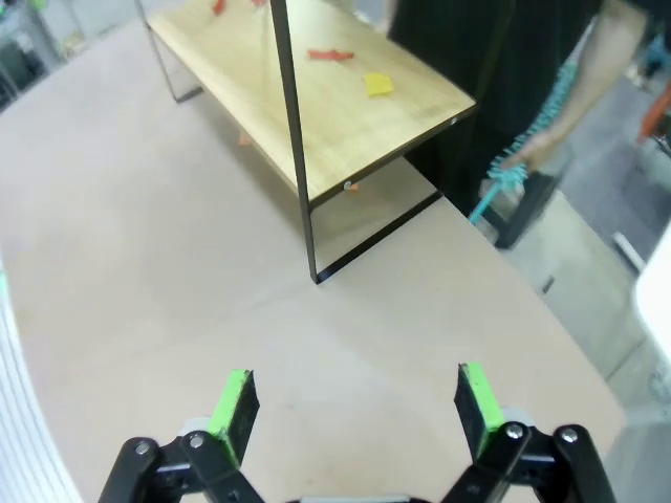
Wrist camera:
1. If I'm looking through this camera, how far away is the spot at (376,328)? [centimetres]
40.4 centimetres
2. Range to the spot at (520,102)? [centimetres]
48.7 centimetres
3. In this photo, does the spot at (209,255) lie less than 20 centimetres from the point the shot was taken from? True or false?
false
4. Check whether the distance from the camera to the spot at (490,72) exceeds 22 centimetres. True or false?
true
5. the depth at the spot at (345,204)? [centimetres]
47.2 centimetres
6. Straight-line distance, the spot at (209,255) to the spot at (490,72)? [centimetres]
46.5 centimetres
